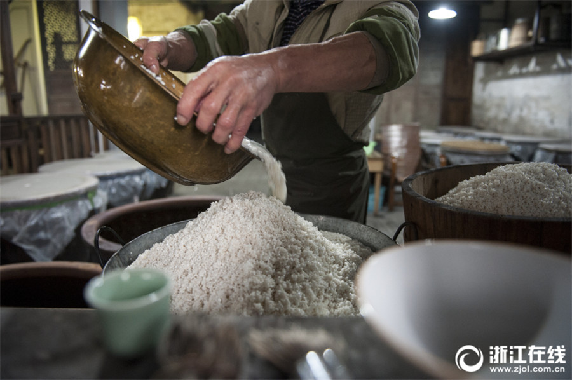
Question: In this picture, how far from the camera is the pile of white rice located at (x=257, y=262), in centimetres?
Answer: About 62.7 cm

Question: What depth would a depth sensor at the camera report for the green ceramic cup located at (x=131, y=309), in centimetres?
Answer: About 35.0 cm

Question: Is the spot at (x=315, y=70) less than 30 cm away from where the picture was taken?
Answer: No

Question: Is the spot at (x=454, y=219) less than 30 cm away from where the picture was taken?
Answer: No

